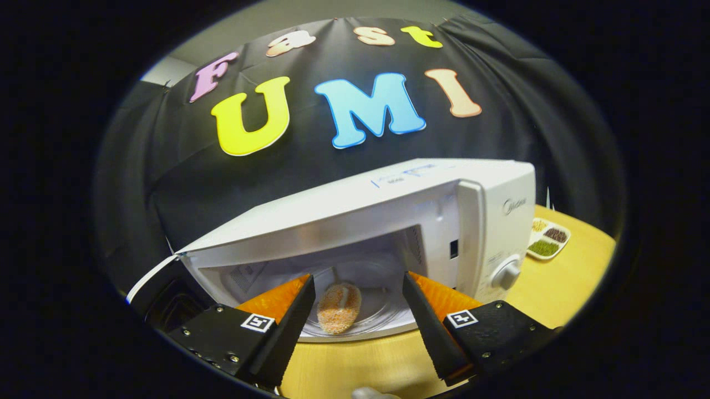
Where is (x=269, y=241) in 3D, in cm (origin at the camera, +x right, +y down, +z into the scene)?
(-7.0, 3.5, 12.9)

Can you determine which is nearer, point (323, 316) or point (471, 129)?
point (323, 316)

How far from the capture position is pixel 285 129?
47.6 cm

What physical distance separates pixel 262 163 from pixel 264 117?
0.602 ft

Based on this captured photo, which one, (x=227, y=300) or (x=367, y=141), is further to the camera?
(x=367, y=141)

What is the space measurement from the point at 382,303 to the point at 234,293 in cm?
22.4

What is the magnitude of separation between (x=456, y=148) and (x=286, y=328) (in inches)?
25.84

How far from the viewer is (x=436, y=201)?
13.0 cm

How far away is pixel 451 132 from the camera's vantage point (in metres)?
0.505

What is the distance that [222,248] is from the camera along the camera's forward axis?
0.129 meters

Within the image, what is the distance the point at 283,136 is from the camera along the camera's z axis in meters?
0.483

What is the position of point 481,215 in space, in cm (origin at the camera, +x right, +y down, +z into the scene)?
(9.5, 1.1, 11.0)

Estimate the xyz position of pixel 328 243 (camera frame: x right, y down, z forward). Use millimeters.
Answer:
(-21, 35, 132)

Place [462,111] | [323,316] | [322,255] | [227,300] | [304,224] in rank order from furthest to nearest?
[462,111] > [322,255] > [323,316] > [227,300] > [304,224]

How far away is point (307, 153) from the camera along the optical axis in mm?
497

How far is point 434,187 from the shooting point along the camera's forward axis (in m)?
0.127

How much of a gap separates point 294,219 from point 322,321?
0.625 ft

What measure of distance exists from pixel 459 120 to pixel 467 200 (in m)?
0.588

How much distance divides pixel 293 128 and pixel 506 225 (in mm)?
572

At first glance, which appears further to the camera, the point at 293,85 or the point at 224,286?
the point at 293,85

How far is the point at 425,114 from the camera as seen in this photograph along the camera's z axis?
0.497 metres

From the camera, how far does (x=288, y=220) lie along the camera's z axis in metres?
0.146

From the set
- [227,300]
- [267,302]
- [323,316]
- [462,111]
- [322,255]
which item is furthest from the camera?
[462,111]
